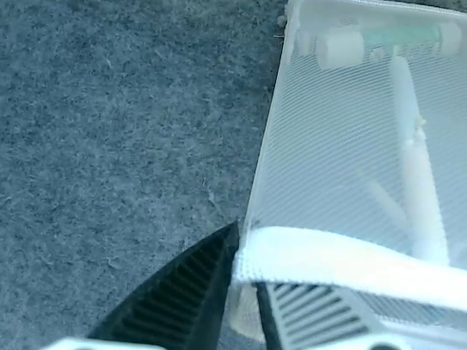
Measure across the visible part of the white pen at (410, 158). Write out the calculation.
Physical span ≈ 1.8 cm
Endpoints: (399, 160), (428, 156)
Span in the image = sqrt((428 - 399)^2 + (160 - 156)^2) = 29 px
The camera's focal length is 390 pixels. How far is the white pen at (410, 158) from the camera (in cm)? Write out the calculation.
Distance from the camera = focal length * physical span / span in the image = 390 * 1.8 / 29 = 24.2 cm
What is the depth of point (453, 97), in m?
0.244
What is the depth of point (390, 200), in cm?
23.8
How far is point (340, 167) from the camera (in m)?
0.240
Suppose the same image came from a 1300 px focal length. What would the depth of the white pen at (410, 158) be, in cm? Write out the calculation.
Distance from the camera = focal length * physical span / span in the image = 1300 * 1.8 / 29 = 80.7 cm
